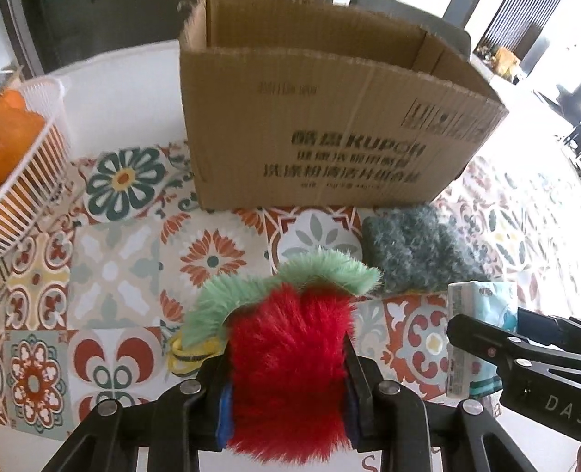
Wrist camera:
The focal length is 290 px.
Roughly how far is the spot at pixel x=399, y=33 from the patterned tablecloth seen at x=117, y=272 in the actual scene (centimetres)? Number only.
35.7
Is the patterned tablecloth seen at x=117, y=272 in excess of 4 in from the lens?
Yes.
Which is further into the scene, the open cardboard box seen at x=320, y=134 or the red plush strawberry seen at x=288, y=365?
open cardboard box
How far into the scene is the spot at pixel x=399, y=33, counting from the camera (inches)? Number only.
8.9
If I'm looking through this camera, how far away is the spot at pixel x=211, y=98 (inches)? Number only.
5.4
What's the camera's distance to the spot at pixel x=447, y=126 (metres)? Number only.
0.168
